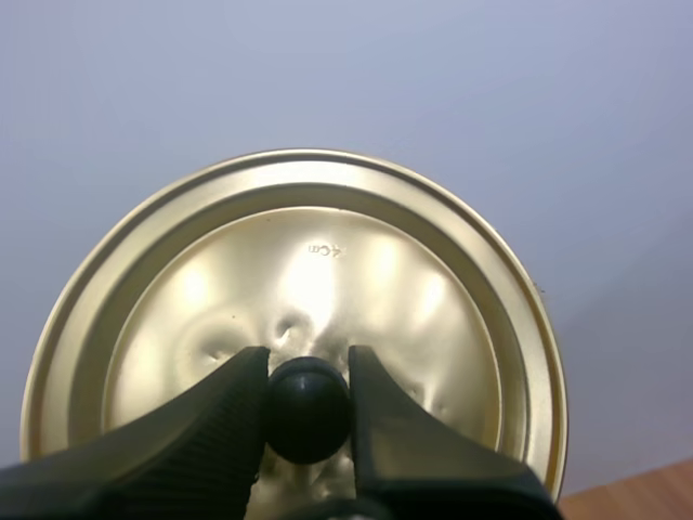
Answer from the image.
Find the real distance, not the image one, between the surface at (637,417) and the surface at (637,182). 32.7 centimeters.
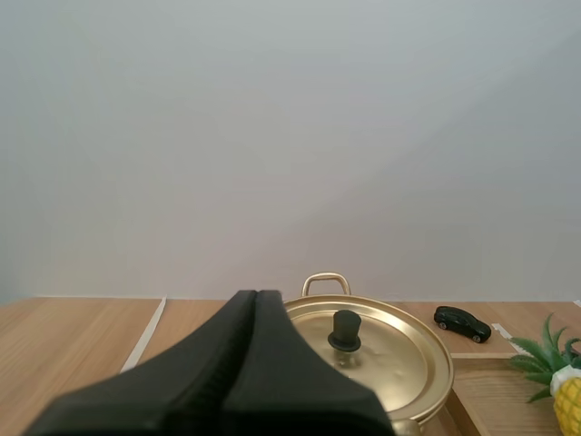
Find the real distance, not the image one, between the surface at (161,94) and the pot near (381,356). 37.5 centimeters.
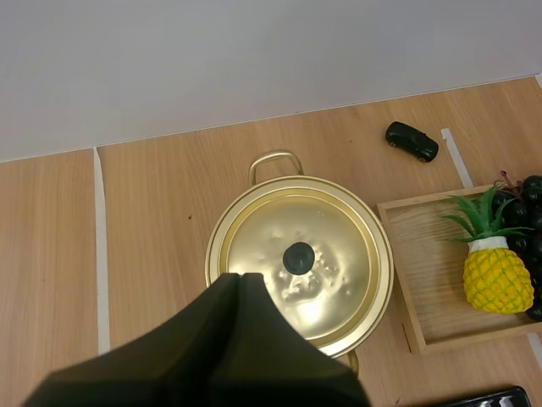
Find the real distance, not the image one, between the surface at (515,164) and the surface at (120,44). 47.0 centimeters.
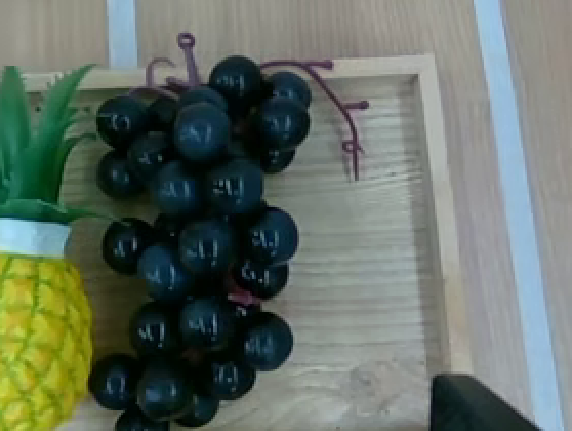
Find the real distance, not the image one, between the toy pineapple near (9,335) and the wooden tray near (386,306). 14.6 centimeters.
